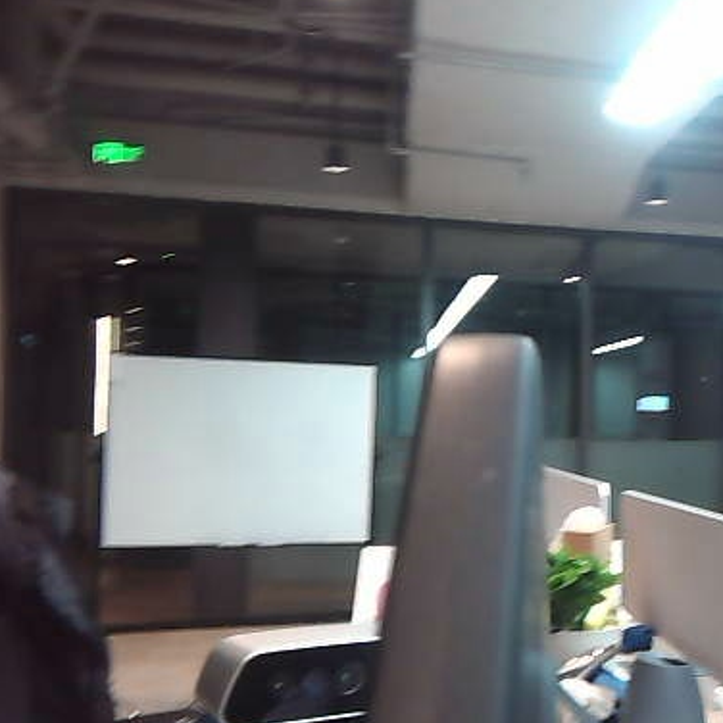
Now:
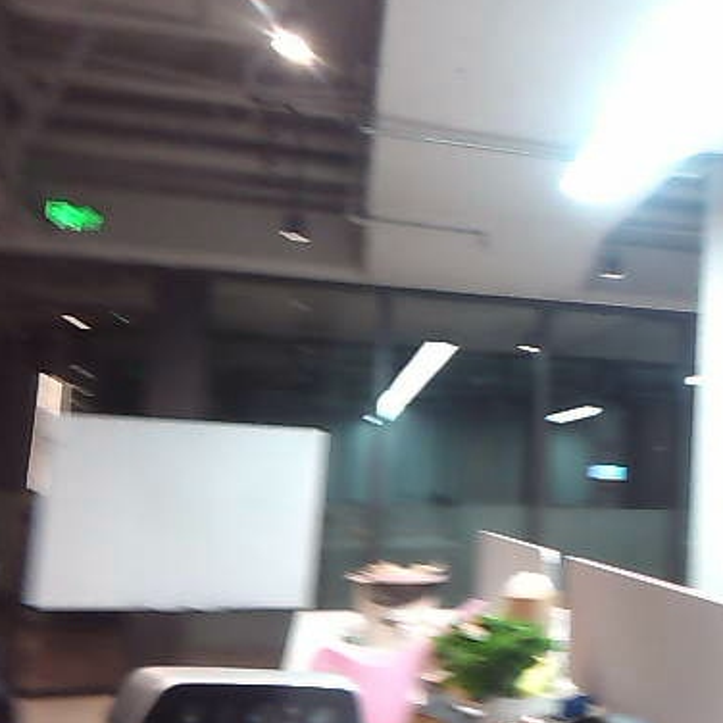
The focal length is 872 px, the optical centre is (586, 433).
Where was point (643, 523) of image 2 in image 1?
[691, 455]
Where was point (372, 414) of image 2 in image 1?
[421, 349]
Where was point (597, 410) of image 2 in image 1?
[643, 341]
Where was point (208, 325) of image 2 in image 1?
[254, 262]
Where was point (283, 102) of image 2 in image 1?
[319, 27]
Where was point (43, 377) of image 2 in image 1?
[95, 317]
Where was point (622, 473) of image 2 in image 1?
[669, 405]
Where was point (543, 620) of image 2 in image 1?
[603, 554]
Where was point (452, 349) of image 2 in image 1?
[497, 280]
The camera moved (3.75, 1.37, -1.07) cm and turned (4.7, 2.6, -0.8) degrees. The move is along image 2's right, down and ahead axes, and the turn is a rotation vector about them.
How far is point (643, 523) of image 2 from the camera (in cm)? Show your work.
Match in image 1: (691, 455)
Lens distortion: small
With the camera's turn undone = (691, 455) rotated by (-4.7, -2.6, 0.8) degrees = (651, 528)
Parallax in x = 651 - 643 = 8 px, too small to triangulate
Depth by eye ≈ 553.6 cm
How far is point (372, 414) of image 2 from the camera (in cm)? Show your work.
Match in image 1: (421, 349)
Lens distortion: small
With the camera's turn undone = (421, 349) rotated by (-4.7, -2.6, 0.8) degrees = (381, 418)
Parallax in x = 381 - 372 = 9 px, too small to triangulate
Depth by eye ≈ 534.2 cm
